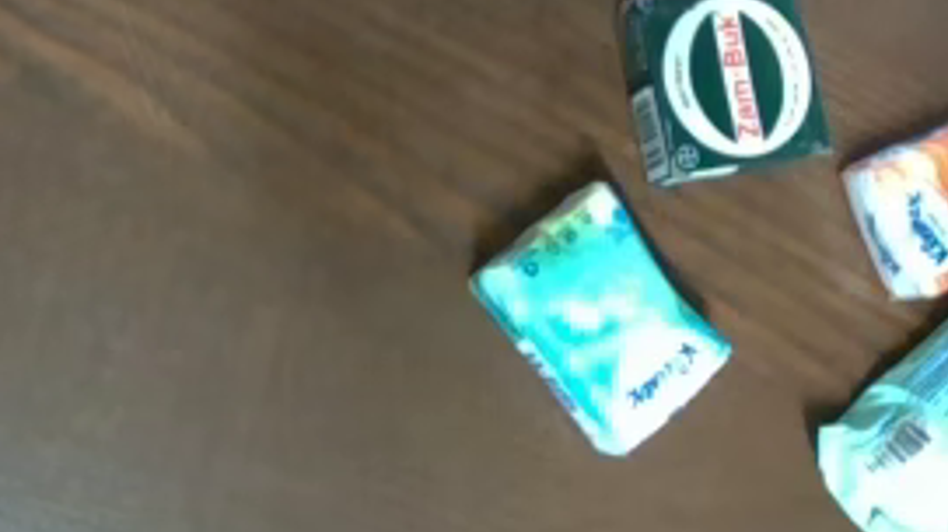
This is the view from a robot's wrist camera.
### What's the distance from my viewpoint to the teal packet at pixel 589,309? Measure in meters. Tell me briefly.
The teal packet at pixel 589,309 sits 0.355 m from the camera.

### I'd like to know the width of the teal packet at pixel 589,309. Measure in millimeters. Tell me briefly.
The teal packet at pixel 589,309 has a width of 50 mm.

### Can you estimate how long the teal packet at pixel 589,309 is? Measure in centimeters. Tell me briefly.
The estimate for the length of the teal packet at pixel 589,309 is 7.6 cm.

